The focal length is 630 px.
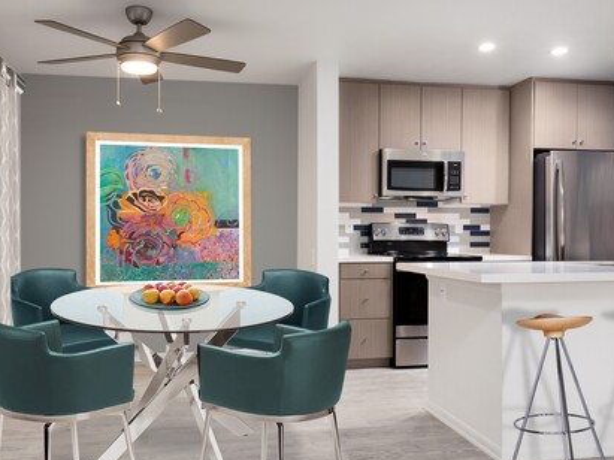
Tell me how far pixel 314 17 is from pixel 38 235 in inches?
117

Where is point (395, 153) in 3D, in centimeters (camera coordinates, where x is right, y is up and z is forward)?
(75, 66, 540)

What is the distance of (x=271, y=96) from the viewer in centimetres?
565

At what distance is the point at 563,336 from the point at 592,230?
2543 millimetres

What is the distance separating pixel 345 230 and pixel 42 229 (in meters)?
2.65

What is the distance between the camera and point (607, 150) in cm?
566

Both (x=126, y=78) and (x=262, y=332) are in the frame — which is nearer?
(x=262, y=332)

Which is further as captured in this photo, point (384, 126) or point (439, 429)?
point (384, 126)

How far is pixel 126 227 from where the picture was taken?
5.31m

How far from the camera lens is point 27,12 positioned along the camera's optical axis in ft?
12.5

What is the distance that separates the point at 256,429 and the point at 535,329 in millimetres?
1643

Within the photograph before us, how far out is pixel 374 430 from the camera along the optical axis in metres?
3.56

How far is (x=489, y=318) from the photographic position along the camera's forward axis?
3.17 meters

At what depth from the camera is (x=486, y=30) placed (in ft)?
14.0

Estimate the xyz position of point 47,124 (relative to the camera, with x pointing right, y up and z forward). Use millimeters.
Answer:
(-2181, 881, 5228)

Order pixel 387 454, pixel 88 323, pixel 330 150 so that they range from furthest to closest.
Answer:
pixel 330 150 → pixel 387 454 → pixel 88 323

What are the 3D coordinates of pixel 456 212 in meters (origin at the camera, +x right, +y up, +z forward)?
(1.43, 0.16, 6.05)

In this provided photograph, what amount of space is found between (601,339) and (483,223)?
9.82 feet

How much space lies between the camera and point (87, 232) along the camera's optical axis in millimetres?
5233

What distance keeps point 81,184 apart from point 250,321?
3.07 m

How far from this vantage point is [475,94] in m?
5.74

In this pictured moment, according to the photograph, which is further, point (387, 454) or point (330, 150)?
point (330, 150)

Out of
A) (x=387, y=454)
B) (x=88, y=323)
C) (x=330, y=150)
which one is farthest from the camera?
(x=330, y=150)
